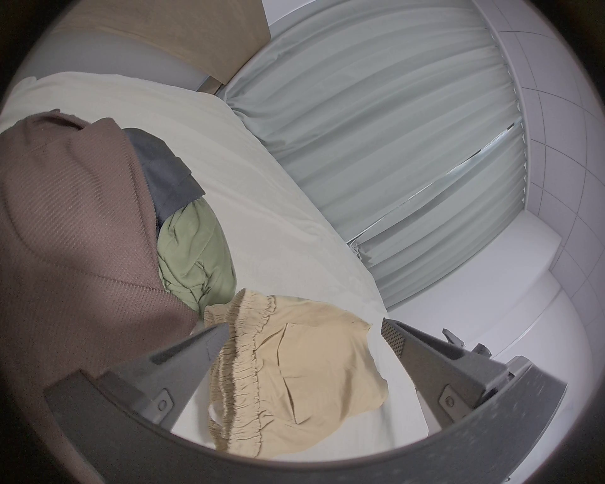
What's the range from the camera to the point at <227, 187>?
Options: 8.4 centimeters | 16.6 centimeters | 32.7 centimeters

32.7 centimeters

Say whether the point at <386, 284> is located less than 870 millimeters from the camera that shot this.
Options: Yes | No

No

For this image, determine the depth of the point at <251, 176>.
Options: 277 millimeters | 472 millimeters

472 millimeters

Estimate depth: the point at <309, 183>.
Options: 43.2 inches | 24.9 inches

43.2 inches

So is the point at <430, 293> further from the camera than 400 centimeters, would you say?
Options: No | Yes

No

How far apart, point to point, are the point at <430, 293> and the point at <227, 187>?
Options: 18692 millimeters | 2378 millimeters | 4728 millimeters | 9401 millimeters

2378 millimeters

